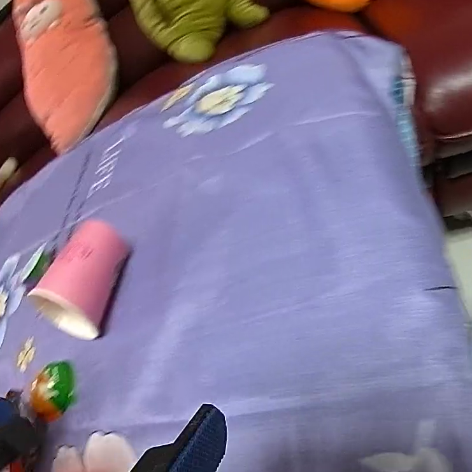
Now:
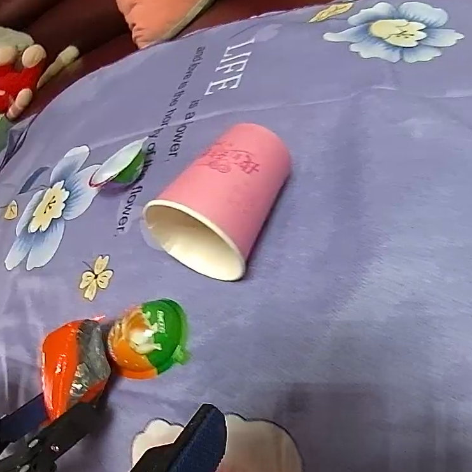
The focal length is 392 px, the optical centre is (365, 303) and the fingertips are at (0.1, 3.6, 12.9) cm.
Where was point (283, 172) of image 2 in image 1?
[118, 249]
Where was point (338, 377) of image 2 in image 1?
[150, 394]
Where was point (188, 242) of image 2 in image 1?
[68, 316]
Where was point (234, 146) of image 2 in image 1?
[78, 240]
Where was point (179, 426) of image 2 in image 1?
[73, 447]
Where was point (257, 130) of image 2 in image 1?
[92, 223]
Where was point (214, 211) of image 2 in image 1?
[67, 291]
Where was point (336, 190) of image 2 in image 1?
[157, 253]
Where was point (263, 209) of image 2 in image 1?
[105, 281]
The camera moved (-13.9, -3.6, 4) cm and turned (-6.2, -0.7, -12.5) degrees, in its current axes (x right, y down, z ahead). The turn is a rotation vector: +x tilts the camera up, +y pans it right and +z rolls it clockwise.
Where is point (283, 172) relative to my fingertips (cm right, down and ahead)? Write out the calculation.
In image 1: (118, 249)
Lens distortion: too large to triangulate
Estimated depth ≈ 24.1 cm
Right of the camera ≈ -5.3 cm
Down from the camera ≈ -8.5 cm
From the fingertips = (right, down, depth) - fingertips = (-5.3, -8.5, 24.1) - (0.1, 3.6, 12.9) = (-5.4, -12.1, 11.2) cm
If I closed now, would that point be between the fingertips? no
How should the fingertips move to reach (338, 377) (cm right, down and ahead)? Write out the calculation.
In image 1: (150, 394)
Lens distortion: too large to triangulate
Estimated depth ≈ 20.5 cm
Right of the camera = (x - centre x) · depth / focal length = (338 - 365) · 20.5 / 392 = -1.4 cm
Down from the camera = (y - centre y) · depth / focal length = (377 - 303) · 20.5 / 392 = 3.9 cm
From the fingertips = (right, down, depth) - fingertips = (-1.4, 3.9, 20.5) - (0.1, 3.6, 12.9) = (-1.5, 0.3, 7.6) cm
If I closed now, would that point be between the fingertips? no
